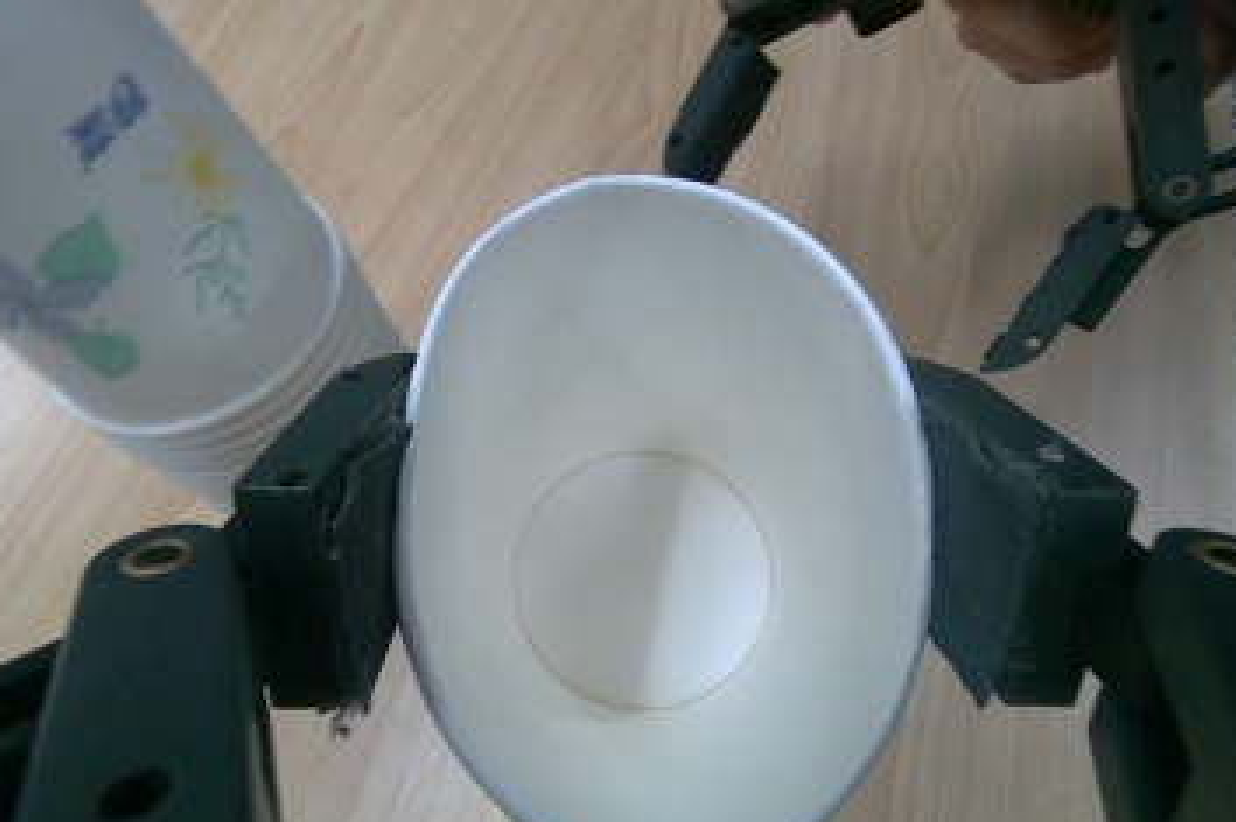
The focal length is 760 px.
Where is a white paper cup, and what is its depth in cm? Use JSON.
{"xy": [667, 526], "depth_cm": 11.7}
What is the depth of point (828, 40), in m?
0.335
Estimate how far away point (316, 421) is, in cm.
8.1
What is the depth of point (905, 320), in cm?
26.7
